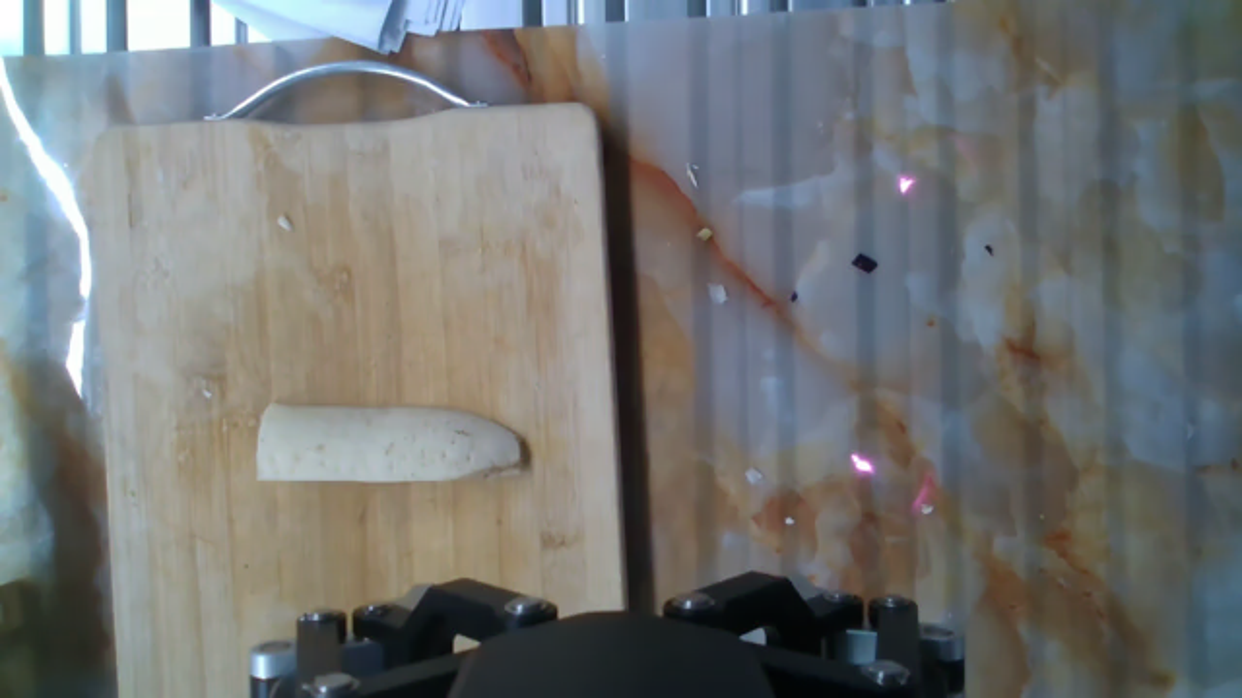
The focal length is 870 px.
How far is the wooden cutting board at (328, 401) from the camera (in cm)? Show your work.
Real size ≈ 23.2 cm
Opposite edges: (106, 415), (612, 384)
Size in the image = √((612 - 106)² + (415 - 384)²) = 507 px
Depth = focal length · real size / size in the image = 870 · 23.2 / 507 = 39.8 cm
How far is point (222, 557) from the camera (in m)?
0.405
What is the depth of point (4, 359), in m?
0.420
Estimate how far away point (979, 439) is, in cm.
43.1
